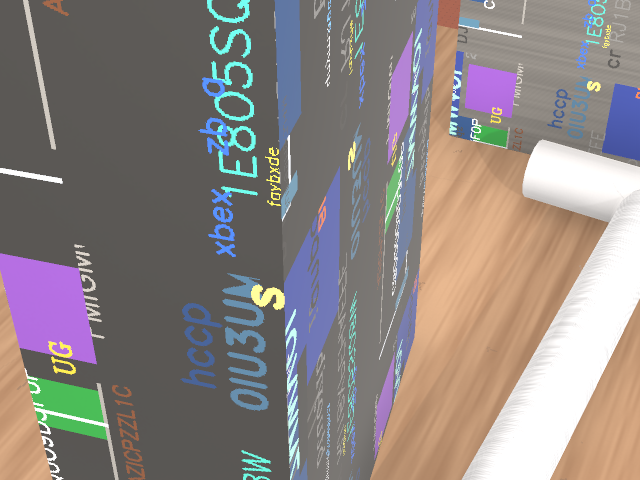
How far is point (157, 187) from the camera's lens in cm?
19.6

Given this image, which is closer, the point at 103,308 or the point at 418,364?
the point at 103,308

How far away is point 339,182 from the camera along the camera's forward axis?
0.235 metres

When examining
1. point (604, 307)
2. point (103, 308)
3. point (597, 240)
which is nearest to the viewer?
point (103, 308)

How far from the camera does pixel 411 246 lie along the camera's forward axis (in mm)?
366

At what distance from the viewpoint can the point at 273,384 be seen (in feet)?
0.723

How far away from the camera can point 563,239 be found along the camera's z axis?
0.468 metres

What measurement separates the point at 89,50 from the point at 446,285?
0.283 metres

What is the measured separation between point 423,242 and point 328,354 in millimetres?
216

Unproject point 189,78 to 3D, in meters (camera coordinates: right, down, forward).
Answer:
(-0.022, -0.027, 0.179)

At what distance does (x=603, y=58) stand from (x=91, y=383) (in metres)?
0.314

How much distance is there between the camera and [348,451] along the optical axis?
1.019 feet

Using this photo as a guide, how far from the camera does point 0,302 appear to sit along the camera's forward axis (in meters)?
0.437

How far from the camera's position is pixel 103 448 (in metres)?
0.251

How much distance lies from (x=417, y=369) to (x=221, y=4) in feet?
0.848

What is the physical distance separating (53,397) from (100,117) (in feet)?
0.269

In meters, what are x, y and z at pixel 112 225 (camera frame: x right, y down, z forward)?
(-0.040, -0.003, 0.205)

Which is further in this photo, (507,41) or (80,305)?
(507,41)

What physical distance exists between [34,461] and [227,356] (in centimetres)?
18.2

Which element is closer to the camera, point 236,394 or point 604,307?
point 236,394

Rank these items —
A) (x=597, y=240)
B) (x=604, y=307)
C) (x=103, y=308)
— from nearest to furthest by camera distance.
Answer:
(x=103, y=308)
(x=604, y=307)
(x=597, y=240)

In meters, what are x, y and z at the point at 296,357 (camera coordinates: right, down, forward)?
(-0.005, 0.024, 0.223)

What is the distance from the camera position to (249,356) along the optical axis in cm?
21.7
